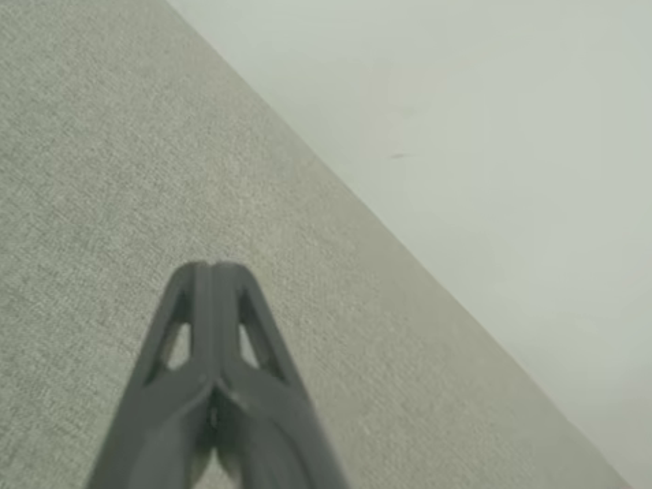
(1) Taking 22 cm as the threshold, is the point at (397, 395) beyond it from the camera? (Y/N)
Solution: Y
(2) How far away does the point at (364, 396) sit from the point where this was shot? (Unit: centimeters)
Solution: Estimated at 31.0 cm.
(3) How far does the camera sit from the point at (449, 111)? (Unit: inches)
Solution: Its depth is about 26.7 in.
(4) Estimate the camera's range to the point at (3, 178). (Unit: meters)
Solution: Around 0.199 m.
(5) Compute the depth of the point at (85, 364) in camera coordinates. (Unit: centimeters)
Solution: I'd estimate 19.0 cm.
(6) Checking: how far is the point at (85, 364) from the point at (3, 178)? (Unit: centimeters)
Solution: About 6.7 cm, straight-line.
